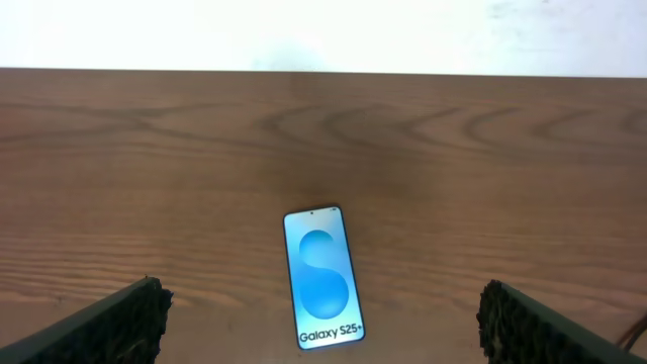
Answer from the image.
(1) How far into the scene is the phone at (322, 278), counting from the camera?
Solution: Its depth is about 38.1 cm.
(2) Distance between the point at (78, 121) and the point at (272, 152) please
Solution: Around 29.6 cm, point to point.
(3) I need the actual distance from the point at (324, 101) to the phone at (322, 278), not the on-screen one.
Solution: Roughly 26.2 cm.
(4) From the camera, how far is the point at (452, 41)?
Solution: Roughly 47.6 cm from the viewpoint.
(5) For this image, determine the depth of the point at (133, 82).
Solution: 51.3 cm.
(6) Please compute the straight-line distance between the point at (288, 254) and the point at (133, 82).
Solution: It's about 37.4 cm.
